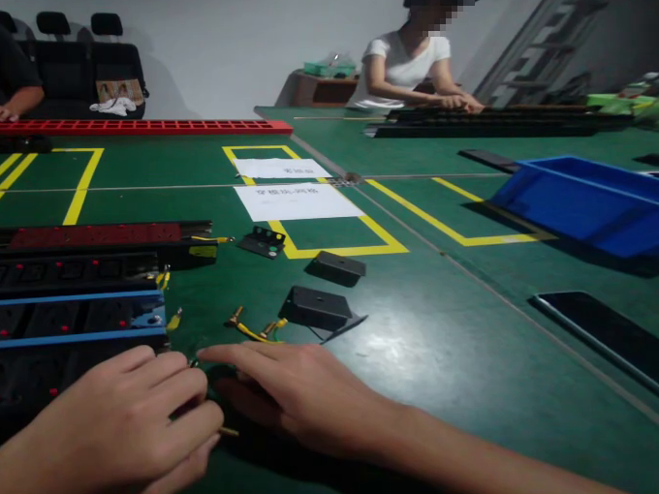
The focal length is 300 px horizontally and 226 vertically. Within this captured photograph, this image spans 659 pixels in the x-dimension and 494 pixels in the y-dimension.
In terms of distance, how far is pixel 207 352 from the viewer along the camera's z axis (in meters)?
0.265

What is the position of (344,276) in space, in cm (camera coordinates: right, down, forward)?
(1.4, 5.1, 45.3)

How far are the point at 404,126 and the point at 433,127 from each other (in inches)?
4.32

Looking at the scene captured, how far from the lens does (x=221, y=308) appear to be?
0.352 meters

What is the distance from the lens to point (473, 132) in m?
1.261

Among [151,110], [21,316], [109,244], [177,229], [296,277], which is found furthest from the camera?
[151,110]

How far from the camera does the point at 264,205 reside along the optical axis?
562 mm

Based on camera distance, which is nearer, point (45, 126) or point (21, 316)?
point (21, 316)

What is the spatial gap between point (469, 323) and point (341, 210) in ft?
0.905

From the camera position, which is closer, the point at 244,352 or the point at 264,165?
the point at 244,352

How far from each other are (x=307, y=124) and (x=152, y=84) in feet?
6.546

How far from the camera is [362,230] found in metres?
0.574

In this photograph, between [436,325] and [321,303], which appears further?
[436,325]

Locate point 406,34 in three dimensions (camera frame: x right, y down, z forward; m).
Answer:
(0.328, -1.199, 1.371)

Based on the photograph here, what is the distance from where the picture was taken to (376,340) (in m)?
0.404

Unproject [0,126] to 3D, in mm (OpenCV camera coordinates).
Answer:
(-859, -429, 514)

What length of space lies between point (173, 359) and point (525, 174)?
748 mm

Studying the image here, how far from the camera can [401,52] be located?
1.398 meters

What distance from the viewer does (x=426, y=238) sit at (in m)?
0.606

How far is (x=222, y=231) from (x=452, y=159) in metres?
0.786

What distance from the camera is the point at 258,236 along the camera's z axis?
18.54 inches

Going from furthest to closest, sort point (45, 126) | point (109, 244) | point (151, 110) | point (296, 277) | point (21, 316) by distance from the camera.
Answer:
point (151, 110) → point (45, 126) → point (296, 277) → point (109, 244) → point (21, 316)

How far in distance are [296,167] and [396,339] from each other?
51.3 cm
